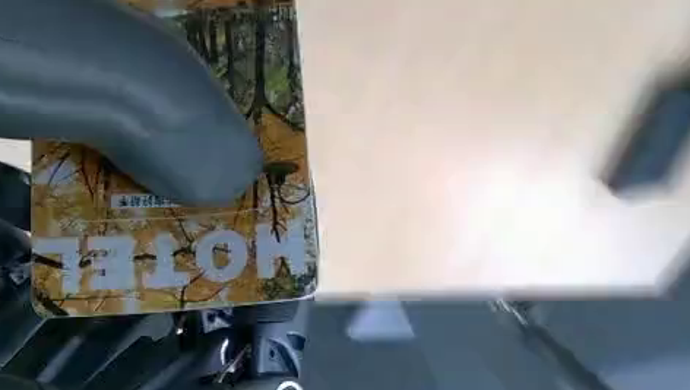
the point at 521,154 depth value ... 37.2 centimeters.
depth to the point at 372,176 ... 30.9 centimeters.
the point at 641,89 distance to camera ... 40.3 centimeters.
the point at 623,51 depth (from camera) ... 37.5 centimeters.
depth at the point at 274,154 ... 11.7 centimeters.
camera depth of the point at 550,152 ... 38.9 centimeters.
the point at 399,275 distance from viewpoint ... 36.9 centimeters.
